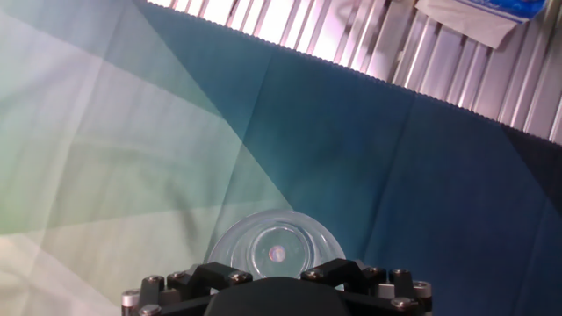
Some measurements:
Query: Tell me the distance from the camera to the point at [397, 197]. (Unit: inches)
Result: 20.7 in
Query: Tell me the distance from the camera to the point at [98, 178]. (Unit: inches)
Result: 20.1 in
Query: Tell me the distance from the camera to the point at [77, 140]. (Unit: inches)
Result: 20.1 in
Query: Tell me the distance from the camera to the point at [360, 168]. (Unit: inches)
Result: 20.7 in
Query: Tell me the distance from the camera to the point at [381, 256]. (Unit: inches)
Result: 20.5 in
